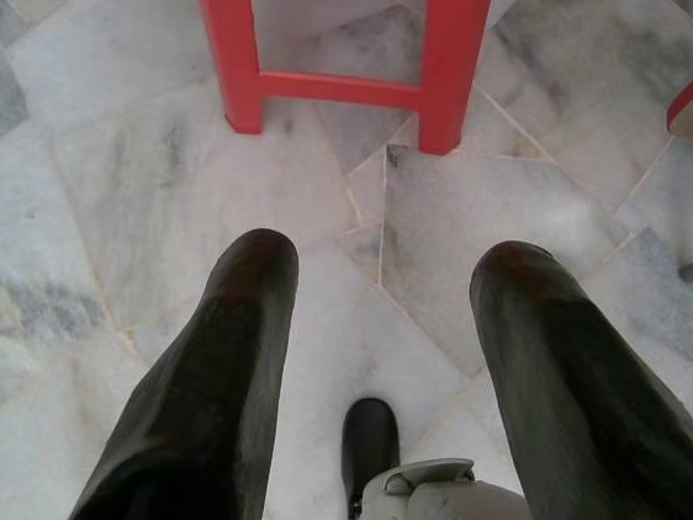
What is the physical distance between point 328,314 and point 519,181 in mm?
330

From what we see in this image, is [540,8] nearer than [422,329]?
No

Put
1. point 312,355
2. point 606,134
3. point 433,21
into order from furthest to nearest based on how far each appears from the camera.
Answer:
point 606,134 → point 312,355 → point 433,21

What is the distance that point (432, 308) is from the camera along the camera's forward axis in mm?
672

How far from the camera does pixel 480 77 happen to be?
752mm

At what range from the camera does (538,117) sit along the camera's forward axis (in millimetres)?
733

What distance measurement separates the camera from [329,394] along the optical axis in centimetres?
65.0

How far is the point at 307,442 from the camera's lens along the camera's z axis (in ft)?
2.097

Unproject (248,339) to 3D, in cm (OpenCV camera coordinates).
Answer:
(-1.3, 1.0, 6.6)

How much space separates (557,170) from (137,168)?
1.992 ft

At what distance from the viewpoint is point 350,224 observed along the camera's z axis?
70.0 cm

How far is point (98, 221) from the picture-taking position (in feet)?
2.329

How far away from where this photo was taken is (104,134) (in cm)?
74.0

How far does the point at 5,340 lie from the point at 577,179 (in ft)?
2.688

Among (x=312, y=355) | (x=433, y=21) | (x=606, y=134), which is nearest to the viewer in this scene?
(x=433, y=21)

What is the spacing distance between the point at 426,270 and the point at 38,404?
0.537m

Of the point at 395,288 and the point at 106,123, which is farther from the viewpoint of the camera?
the point at 106,123

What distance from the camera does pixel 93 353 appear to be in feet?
2.197

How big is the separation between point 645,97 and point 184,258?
717mm

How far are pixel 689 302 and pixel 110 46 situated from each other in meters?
0.928

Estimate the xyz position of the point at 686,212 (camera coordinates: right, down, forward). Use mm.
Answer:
(480, -67, 699)

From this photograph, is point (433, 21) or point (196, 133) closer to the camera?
point (433, 21)

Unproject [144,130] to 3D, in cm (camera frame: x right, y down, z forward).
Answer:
(-29.8, -19.3, 74.0)
